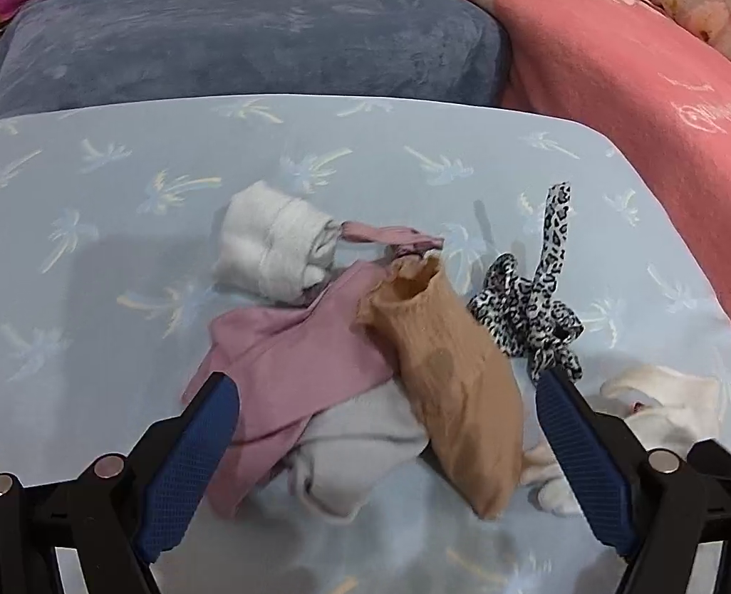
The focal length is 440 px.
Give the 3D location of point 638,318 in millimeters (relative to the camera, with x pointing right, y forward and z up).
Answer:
(179, 250, -18)

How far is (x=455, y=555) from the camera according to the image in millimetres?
165

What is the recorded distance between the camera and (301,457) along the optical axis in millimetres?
147

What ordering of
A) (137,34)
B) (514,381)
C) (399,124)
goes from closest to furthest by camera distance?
(514,381) → (399,124) → (137,34)

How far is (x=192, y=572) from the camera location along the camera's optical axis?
147mm

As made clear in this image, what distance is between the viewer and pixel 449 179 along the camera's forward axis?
11.56 inches

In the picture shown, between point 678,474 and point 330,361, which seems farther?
point 330,361

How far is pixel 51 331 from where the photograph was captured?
19.3 centimetres

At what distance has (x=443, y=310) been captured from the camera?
0.16m

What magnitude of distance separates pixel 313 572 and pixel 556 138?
37.7 cm

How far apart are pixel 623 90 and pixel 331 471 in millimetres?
513

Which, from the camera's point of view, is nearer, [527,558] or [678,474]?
[678,474]

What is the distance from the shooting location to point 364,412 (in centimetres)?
15.5

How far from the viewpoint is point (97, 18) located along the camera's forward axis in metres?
0.39

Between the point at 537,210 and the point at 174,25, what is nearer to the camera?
the point at 537,210

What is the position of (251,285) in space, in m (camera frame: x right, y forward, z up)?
(-0.054, 0.205, 0.005)

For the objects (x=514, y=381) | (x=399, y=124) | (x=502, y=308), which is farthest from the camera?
(x=399, y=124)

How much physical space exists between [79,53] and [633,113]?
62.8 cm

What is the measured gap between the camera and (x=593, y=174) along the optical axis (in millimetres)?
330

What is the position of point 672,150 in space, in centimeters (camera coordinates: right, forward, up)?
(34.3, 38.3, 15.7)

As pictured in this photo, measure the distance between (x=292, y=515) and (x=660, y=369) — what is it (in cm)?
17.9

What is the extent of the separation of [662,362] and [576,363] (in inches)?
3.46

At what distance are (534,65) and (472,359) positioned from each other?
1.781 ft
